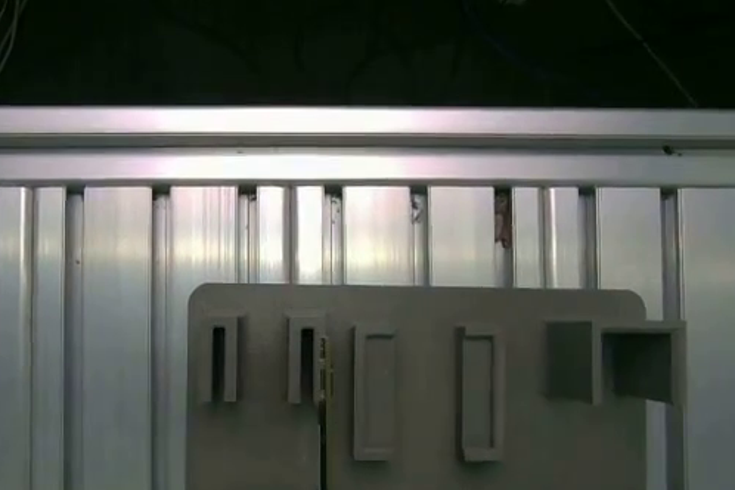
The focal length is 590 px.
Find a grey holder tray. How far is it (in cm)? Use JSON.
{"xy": [486, 419], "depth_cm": 25.3}
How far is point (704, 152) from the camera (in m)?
0.277
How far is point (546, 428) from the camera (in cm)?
26.2
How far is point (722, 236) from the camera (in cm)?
27.5
